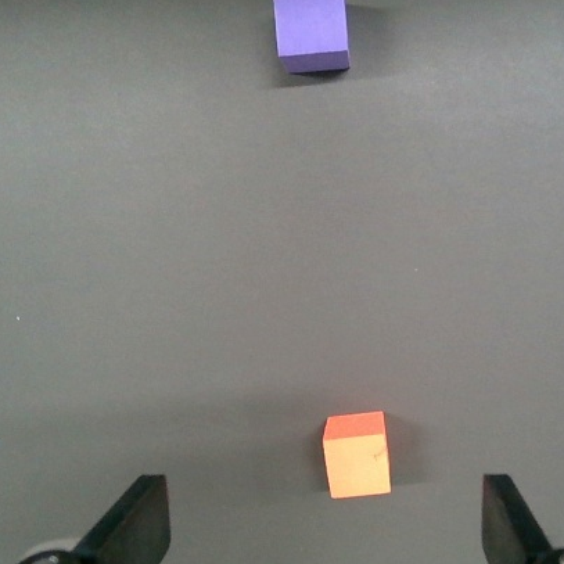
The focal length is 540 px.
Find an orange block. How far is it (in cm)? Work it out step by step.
Location: (356, 455)
Edges: (351, 413), (360, 496)
Size in the image = sqrt((360 - 351)^2 + (496 - 413)^2) = 83 px
True size ≈ 8.4 cm
Depth = focal length * true size / size in the image = 540 * 8.4 / 83 = 54.7 cm
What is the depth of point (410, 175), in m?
0.534
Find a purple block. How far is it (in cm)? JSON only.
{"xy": [311, 22], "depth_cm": 45.9}
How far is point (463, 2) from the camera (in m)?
0.504
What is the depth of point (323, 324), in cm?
56.4
